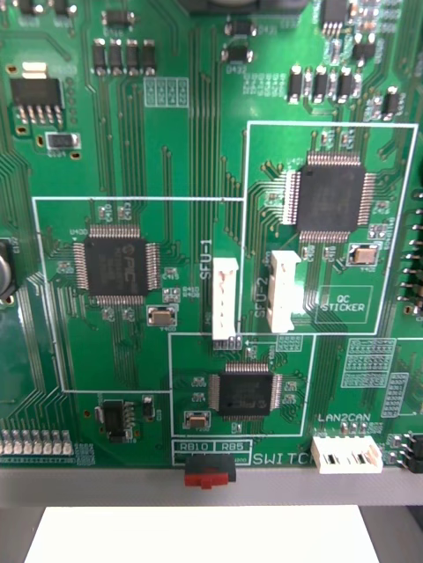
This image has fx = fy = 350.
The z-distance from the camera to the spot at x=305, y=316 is 6.0 centimeters.
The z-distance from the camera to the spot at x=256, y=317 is 6.0 centimeters.
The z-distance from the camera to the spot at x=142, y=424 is 6.7 centimeters.
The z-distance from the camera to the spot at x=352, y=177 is 5.3 centimeters.
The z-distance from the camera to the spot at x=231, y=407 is 6.6 centimeters.
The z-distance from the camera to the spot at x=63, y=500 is 6.9 centimeters.
